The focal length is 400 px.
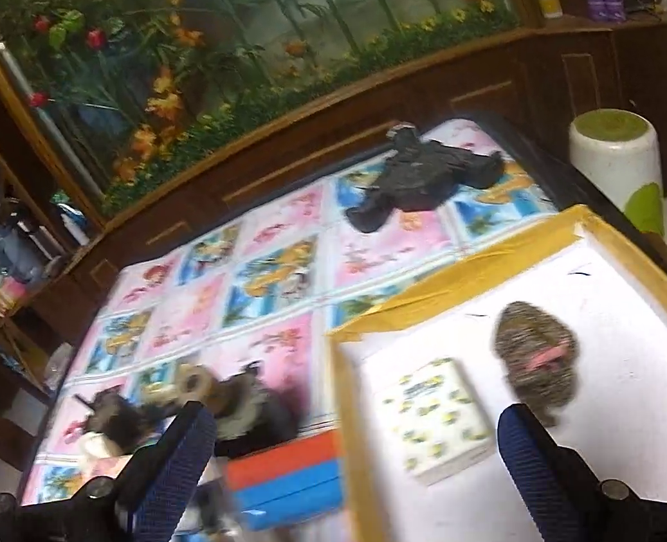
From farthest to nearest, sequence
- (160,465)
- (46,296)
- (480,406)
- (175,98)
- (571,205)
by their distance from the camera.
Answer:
(46,296), (175,98), (571,205), (480,406), (160,465)

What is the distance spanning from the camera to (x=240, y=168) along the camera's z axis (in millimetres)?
1329

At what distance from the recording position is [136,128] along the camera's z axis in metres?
1.292

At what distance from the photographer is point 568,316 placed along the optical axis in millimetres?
252

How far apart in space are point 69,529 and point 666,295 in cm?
29.8

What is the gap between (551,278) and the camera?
28.1 centimetres

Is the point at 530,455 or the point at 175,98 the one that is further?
the point at 175,98

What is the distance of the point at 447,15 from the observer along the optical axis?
107.5 cm

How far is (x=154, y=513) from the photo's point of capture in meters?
0.070

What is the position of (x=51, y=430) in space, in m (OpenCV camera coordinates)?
(-0.448, 0.239, 0.466)

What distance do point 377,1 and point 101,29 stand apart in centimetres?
96.9

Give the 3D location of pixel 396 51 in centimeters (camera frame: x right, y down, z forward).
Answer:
(19.7, -72.9, 115.1)

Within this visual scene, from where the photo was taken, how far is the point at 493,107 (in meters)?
1.172

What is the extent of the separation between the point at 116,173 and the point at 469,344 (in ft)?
5.210

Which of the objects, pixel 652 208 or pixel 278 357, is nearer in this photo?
pixel 278 357

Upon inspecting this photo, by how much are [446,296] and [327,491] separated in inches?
6.73

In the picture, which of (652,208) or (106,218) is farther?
(106,218)

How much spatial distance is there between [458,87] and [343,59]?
38.8 cm

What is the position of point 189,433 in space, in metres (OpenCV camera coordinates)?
(-0.039, 0.043, 0.095)

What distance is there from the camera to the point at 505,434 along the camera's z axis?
4.04 inches

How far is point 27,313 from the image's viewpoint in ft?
5.632

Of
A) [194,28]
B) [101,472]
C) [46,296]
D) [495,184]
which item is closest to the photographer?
[101,472]

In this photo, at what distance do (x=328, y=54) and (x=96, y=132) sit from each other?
95.0 centimetres
